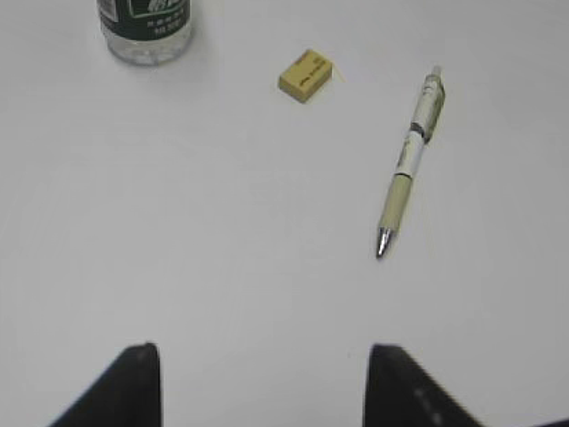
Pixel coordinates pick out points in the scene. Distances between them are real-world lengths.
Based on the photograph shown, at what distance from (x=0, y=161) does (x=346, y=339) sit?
8.85 inches

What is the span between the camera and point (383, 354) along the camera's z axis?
0.11 m

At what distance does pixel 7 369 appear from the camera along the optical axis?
0.33m

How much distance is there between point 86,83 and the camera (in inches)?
16.84

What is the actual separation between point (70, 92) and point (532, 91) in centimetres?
29.8

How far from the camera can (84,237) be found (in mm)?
373

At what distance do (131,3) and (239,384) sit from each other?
22.5 centimetres

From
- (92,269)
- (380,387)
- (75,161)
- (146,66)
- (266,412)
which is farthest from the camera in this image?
(146,66)

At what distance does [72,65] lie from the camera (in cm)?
43.5

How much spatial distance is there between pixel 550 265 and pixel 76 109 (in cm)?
29.4

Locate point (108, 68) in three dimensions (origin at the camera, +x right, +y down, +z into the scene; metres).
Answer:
(-0.115, -0.095, 0.436)

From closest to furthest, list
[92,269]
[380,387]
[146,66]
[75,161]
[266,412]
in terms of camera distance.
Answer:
1. [380,387]
2. [266,412]
3. [92,269]
4. [75,161]
5. [146,66]

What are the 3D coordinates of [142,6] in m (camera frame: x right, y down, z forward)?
(-0.083, -0.121, 0.393)

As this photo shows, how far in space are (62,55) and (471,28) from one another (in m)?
0.28

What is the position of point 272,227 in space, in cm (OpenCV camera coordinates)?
(-0.7, 0.8, 38.6)

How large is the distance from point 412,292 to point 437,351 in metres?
0.03

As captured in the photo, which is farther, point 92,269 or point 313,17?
point 313,17

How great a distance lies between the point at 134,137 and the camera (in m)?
0.41

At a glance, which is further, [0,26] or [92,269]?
[0,26]

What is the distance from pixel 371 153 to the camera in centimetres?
41.8

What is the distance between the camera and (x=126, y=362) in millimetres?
107

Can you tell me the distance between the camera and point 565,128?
1.446 feet
